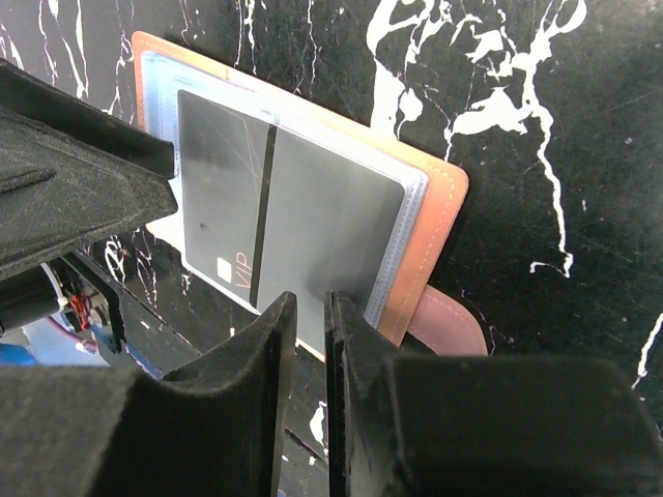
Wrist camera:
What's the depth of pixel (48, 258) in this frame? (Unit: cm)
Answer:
12.5 centimetres
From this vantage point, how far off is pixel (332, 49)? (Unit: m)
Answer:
0.128 metres
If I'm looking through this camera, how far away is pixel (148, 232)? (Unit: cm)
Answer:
25.0 centimetres
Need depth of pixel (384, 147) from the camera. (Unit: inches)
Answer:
4.9 inches
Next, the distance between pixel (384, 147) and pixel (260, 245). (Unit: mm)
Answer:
70 millimetres
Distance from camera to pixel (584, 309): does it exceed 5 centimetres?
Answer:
Yes
